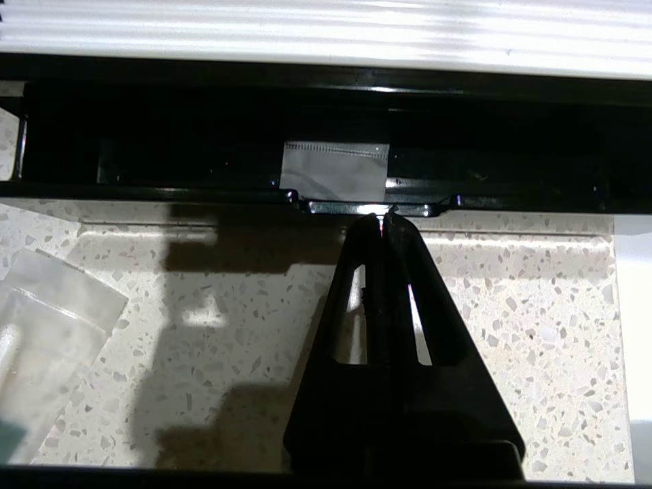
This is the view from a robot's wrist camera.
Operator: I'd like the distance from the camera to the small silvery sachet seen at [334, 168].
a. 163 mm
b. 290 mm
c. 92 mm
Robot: a. 163 mm
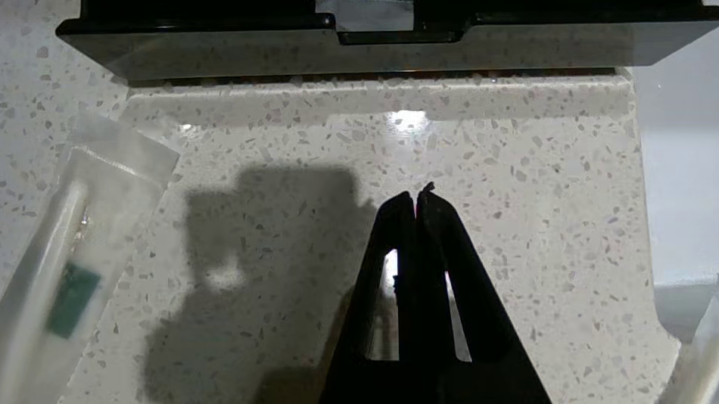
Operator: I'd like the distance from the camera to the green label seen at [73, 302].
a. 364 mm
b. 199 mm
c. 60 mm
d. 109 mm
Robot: b. 199 mm
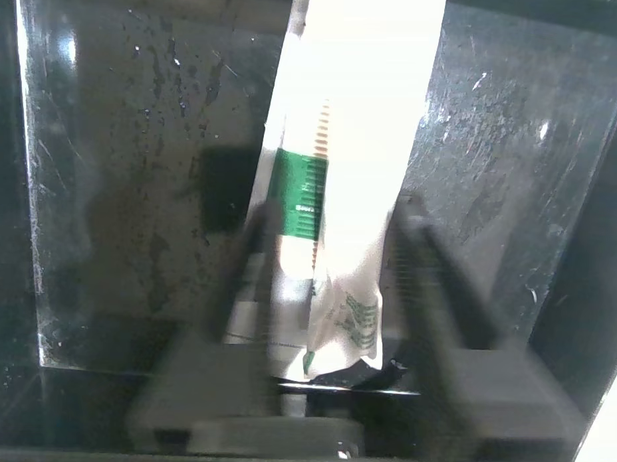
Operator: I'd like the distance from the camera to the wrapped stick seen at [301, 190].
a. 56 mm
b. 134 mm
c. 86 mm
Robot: b. 134 mm
